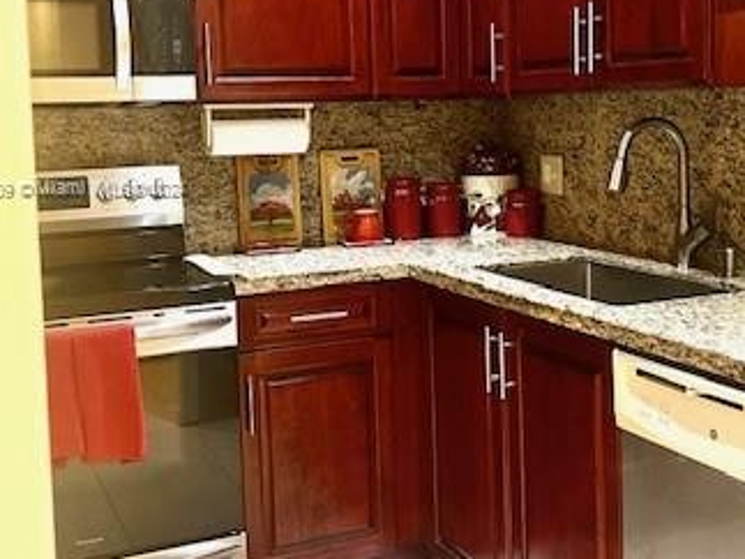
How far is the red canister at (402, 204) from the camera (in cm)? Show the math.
Edges: (404, 174), (404, 241)
Real size ≈ 21.7 cm
Apparent size = 241 − 174 = 67 px
Focal length ≈ 1040 px
Distance = focal length × real size ÷ apparent size = 1040 × 21.7 ÷ 67 = 336.8 cm
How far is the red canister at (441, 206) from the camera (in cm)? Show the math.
Edges: (444, 180), (444, 238)
Real size ≈ 19.4 cm
Apparent size = 238 − 180 = 58 px
Distance = focal length × real size ÷ apparent size = 1040 × 19.4 ÷ 58 = 347.9 cm
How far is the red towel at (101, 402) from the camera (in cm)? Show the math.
Edges: (95, 324), (95, 464)
Real size ≈ 33.0 cm
Apparent size = 464 − 324 = 140 px
Distance = focal length × real size ÷ apparent size = 1040 × 33.0 ÷ 140 = 245.1 cm
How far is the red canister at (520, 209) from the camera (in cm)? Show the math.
Edges: (522, 186), (522, 238)
Real size ≈ 16.9 cm
Apparent size = 238 − 186 = 52 px
Distance = focal length × real size ÷ apparent size = 1040 × 16.9 ÷ 52 = 338.0 cm
